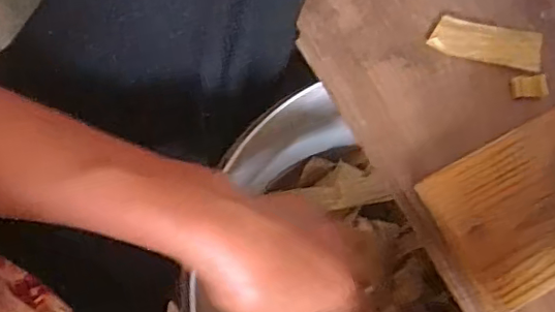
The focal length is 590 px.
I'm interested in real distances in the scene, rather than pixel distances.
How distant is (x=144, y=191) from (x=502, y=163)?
0.211 metres

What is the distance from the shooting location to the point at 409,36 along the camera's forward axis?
39.1 centimetres

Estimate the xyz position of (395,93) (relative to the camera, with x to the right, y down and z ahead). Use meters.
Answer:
(0.077, -0.041, 0.383)

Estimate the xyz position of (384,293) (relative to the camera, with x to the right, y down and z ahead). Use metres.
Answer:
(0.099, 0.127, 0.540)

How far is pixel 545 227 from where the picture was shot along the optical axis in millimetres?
343

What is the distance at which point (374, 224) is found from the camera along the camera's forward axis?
547mm

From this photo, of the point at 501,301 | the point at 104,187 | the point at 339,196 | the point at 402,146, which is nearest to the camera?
the point at 104,187

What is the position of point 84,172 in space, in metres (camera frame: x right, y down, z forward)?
(-0.092, 0.008, 0.280)

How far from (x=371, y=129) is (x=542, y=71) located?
11.8cm

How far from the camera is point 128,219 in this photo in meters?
0.290

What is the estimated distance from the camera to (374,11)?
1.299ft

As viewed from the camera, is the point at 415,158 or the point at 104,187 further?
the point at 415,158

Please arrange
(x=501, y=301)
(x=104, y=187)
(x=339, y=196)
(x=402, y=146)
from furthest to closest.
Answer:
(x=339, y=196), (x=402, y=146), (x=501, y=301), (x=104, y=187)

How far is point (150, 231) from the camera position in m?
0.292

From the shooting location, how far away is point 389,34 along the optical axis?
15.43 inches

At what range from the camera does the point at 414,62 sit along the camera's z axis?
0.388 m

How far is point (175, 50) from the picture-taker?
0.346m

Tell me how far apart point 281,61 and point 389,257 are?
238 mm

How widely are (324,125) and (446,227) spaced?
19.0 centimetres

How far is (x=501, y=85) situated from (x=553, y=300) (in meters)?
0.138

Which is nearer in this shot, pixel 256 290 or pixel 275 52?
pixel 256 290

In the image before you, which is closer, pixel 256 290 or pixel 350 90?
pixel 256 290
